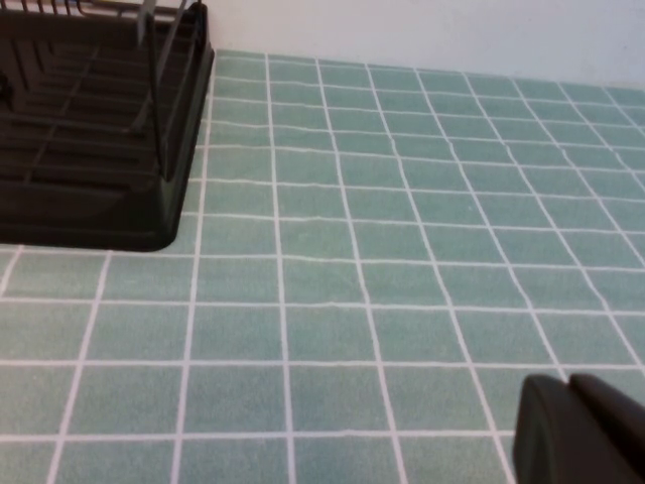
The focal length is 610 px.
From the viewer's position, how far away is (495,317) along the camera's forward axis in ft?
1.220

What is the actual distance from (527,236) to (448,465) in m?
0.205

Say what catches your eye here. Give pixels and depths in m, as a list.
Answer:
- rack [102,132]: 0.426 m

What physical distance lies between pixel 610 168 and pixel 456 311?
25.1 cm

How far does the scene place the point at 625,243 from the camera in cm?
44.6

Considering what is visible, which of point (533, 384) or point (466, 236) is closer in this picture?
point (533, 384)

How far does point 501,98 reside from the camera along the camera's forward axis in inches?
23.67

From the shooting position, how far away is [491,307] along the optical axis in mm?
378

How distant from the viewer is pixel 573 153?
0.538 meters

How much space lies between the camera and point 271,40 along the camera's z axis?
601 millimetres

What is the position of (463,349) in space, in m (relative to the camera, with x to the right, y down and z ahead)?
(0.085, 0.057, 0.349)

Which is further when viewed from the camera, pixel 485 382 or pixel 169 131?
pixel 169 131

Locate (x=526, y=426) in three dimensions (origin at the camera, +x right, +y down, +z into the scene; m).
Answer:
(0.038, 0.031, 0.109)

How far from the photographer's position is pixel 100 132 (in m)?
0.427

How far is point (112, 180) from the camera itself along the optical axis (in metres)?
0.374

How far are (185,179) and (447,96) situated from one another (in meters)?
0.288

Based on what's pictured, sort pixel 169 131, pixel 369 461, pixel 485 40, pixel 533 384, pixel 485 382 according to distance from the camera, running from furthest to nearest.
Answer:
pixel 485 40 → pixel 169 131 → pixel 485 382 → pixel 369 461 → pixel 533 384

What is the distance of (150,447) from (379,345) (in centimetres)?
13.3
